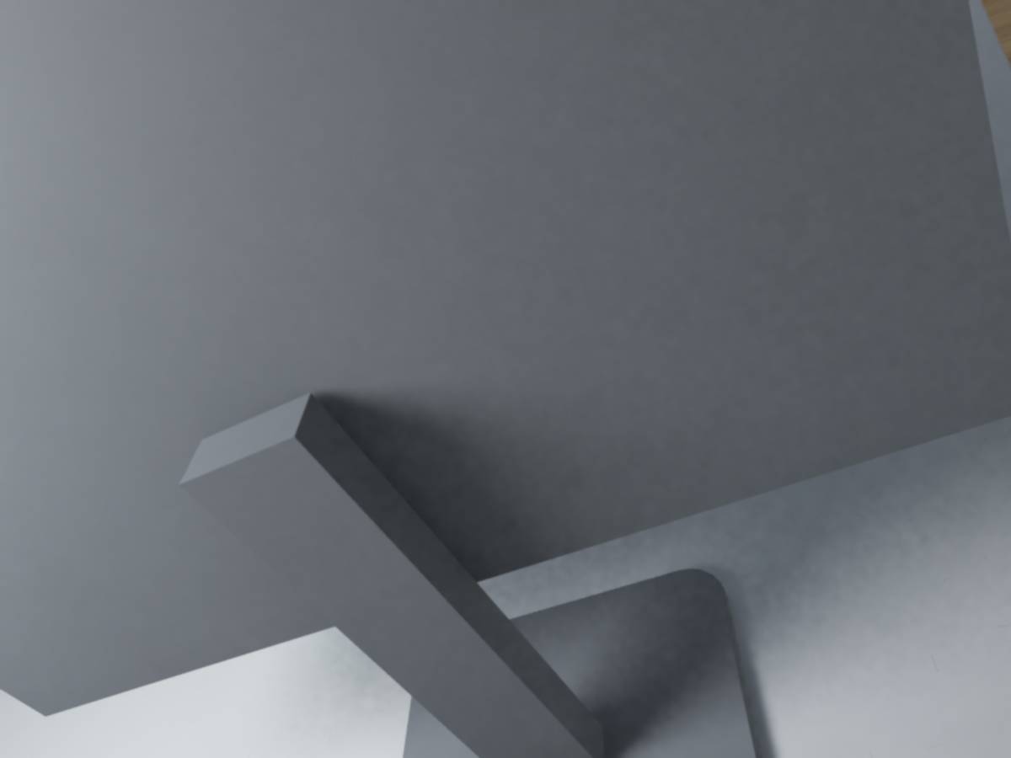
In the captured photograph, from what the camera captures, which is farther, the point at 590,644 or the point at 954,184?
the point at 590,644

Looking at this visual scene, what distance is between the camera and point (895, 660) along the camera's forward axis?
15.73 inches

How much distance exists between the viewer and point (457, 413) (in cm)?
30.5

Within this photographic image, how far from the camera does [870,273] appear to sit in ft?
0.852

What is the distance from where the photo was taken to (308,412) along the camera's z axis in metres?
0.293

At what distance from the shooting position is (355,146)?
0.240m

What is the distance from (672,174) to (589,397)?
0.091 m

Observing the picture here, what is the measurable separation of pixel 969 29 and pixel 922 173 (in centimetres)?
4.1

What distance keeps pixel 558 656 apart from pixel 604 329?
0.285m

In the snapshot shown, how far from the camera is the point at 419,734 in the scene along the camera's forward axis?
49.9 cm

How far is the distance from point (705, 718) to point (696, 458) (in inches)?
7.15

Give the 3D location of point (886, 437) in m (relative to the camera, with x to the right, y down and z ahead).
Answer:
(0.147, 0.023, 0.304)

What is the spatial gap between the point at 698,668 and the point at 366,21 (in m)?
0.371

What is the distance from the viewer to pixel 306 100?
0.232 metres

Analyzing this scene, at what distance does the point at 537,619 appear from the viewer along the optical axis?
520 mm

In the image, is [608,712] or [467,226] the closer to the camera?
[467,226]

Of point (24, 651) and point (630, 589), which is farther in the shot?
point (630, 589)

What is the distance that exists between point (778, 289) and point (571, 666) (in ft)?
0.992

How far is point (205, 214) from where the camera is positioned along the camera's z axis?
0.256m

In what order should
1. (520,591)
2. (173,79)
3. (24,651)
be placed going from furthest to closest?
(520,591), (24,651), (173,79)

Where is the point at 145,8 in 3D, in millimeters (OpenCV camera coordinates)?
(-100, -103, 218)

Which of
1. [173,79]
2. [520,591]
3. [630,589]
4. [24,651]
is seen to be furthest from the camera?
[520,591]

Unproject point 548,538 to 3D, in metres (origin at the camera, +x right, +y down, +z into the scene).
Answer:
(0.019, 0.071, 0.348)
